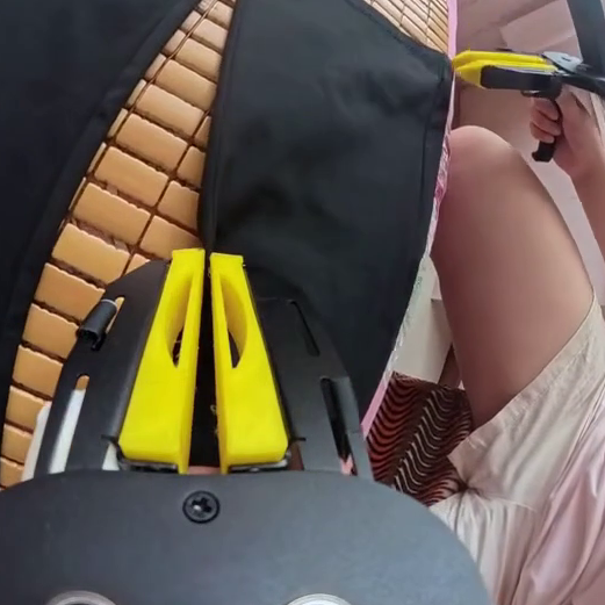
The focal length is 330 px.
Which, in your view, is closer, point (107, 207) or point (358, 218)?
point (107, 207)

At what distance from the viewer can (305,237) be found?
0.23m

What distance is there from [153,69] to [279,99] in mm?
87

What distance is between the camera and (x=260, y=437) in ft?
0.23

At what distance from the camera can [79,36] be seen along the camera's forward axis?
123 mm

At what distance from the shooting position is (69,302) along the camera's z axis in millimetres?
146

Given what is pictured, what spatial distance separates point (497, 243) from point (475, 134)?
15.3 centimetres

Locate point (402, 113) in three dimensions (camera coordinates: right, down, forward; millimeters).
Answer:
(99, -164, 264)

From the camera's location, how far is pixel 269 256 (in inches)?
8.36

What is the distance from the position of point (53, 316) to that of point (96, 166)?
8.8 centimetres

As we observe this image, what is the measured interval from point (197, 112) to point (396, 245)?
0.597ft

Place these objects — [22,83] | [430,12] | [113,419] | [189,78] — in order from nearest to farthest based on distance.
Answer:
[113,419]
[22,83]
[189,78]
[430,12]

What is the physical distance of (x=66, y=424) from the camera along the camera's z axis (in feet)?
0.19

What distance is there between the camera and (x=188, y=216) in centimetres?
17.9

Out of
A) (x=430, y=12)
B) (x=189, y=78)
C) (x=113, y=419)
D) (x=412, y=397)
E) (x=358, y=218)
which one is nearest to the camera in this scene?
(x=113, y=419)

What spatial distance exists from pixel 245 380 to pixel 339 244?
0.18m

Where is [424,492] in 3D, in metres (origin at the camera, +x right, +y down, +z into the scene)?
(0.187, 0.273, 0.430)

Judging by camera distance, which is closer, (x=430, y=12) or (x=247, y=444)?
(x=247, y=444)

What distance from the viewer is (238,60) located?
0.586ft

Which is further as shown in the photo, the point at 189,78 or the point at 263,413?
the point at 189,78

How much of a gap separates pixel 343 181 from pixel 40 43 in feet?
0.75

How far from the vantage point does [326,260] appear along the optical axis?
236mm

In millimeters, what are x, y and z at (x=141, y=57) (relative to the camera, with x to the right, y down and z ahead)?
(-92, -151, 147)
